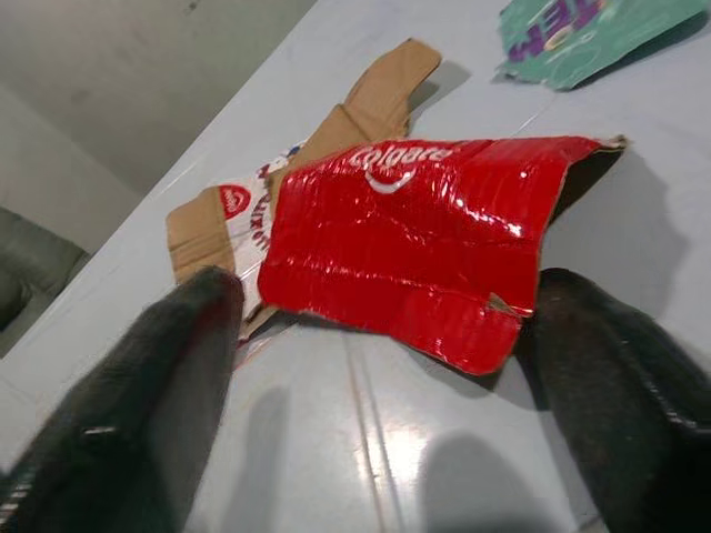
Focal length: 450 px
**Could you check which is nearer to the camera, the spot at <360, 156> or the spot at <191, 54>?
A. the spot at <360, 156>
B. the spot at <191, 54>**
A

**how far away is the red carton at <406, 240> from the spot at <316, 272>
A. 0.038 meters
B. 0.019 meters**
A

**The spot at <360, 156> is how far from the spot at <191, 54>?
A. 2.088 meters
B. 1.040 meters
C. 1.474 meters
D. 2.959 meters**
B

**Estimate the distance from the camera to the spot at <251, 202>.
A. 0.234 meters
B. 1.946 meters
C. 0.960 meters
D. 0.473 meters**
A

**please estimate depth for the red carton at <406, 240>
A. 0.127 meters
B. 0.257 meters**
A

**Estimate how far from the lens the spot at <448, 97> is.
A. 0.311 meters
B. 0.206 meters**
B

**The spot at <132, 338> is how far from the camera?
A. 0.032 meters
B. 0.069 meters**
B

